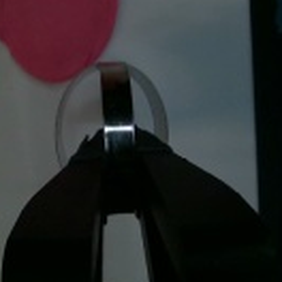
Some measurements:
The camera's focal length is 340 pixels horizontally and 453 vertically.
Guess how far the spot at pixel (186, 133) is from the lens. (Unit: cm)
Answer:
24.0 centimetres
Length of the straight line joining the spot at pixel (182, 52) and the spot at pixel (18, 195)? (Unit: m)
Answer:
0.138 metres
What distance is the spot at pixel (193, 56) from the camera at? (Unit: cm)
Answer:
23.0 centimetres
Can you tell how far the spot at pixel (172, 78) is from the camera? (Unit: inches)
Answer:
9.1 inches
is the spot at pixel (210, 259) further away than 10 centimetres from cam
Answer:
no
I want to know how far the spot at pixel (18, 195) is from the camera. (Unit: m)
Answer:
0.233 metres
